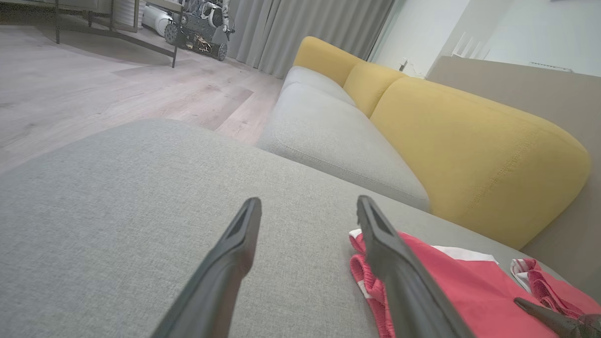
So how far away from us is the spot at pixel (184,181) in this picture, in cm? Number only. 30.7
Along the viewing direction, how far away is the spot at pixel (88,320), in cm? Number only. 15.6
In the actual world, the spot at pixel (151,84) is how far from the spot at pixel (554,50), in cm? Number only. 225.0
Taking depth into account, what's the distance between the garment at (456,282) and the spot at pixel (337,57), in cm? Number only. 276.5
Between the spot at pixel (151,84) and the garment at (456,282), which is further from where the shot was taken? spot at pixel (151,84)
At what distance from the camera does the spot at pixel (506,202) appear, in cm? Number only. 64.2
Guess how far the spot at pixel (554,50) is from the lens. Measure in cm. Number only. 115.7
As seen in the photo, which lies farther from the camera: the spot at pixel (337,57) or the spot at pixel (420,110)? spot at pixel (337,57)
